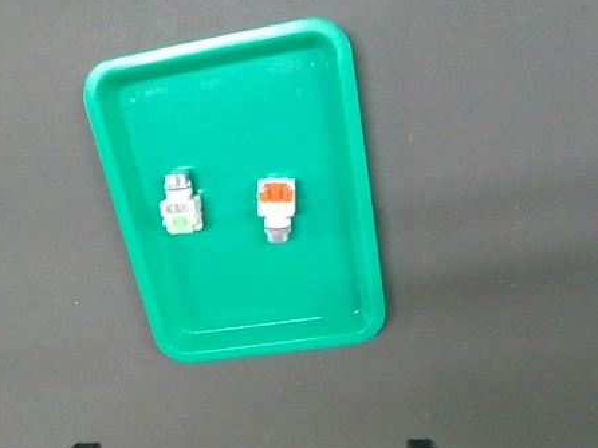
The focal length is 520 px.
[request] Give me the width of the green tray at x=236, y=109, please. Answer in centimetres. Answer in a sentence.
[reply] To fit around the green tray at x=236, y=109, the fingers should spread 26.1 cm.
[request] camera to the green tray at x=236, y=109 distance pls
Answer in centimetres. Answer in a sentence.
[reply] The green tray at x=236, y=109 lies at roughly 52.6 cm from the camera.
